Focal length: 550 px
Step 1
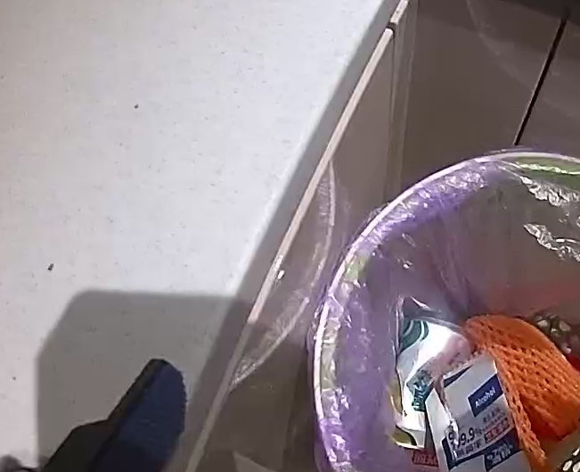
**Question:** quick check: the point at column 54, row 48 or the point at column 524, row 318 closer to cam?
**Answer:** the point at column 54, row 48

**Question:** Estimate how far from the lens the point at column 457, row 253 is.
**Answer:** 35.9 cm

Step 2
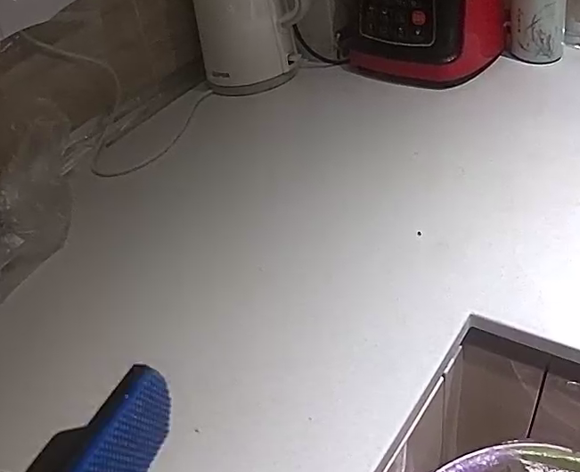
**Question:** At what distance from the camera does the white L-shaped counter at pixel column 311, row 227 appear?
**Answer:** 54.5 cm

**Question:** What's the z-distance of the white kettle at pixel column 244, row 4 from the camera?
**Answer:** 72.7 cm

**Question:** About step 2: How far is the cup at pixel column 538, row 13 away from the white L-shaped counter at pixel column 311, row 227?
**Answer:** 47.4 cm

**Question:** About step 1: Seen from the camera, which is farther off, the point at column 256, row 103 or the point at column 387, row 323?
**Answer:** the point at column 387, row 323

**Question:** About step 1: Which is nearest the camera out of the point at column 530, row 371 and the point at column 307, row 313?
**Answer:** the point at column 307, row 313

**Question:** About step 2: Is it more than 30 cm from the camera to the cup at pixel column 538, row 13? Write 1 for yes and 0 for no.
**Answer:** 1

